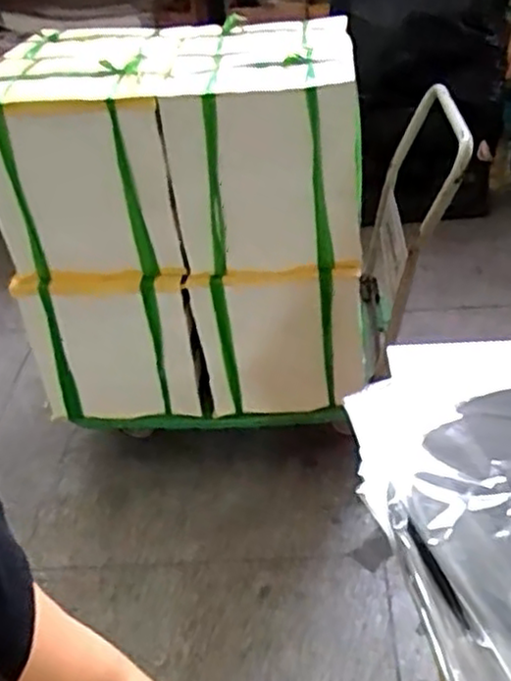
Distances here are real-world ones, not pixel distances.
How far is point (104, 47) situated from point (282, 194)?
1.699 ft

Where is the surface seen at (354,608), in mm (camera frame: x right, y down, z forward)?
(208, 563, 1500)

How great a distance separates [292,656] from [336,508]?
37.5cm

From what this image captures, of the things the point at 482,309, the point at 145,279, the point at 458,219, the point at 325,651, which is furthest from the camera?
the point at 458,219

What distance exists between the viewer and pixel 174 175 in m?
1.435

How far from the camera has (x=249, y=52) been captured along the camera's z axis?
150.5cm

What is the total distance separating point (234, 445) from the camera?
190.8 centimetres

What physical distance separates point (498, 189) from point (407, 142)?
1.119m

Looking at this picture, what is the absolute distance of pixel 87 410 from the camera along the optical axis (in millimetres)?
1750

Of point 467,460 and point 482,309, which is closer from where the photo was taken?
point 467,460

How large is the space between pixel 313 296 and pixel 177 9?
147.3 centimetres

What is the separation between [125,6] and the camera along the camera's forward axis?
2.511 meters

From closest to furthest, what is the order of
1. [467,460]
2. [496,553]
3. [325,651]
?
[496,553]
[467,460]
[325,651]

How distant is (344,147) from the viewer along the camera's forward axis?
1351 mm

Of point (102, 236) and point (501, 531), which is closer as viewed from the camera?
point (501, 531)

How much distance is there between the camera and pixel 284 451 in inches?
73.51

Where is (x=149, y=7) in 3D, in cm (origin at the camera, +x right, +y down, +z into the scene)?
(-36.4, -115.4, 250.7)

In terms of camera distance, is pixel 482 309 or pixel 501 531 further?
pixel 482 309

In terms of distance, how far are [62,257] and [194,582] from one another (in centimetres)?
74.6

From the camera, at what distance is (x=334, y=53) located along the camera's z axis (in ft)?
4.734

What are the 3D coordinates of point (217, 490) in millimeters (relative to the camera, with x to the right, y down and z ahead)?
(-94, 376, 1815)

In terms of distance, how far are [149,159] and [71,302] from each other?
0.384 m

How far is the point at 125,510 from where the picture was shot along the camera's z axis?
1780 millimetres
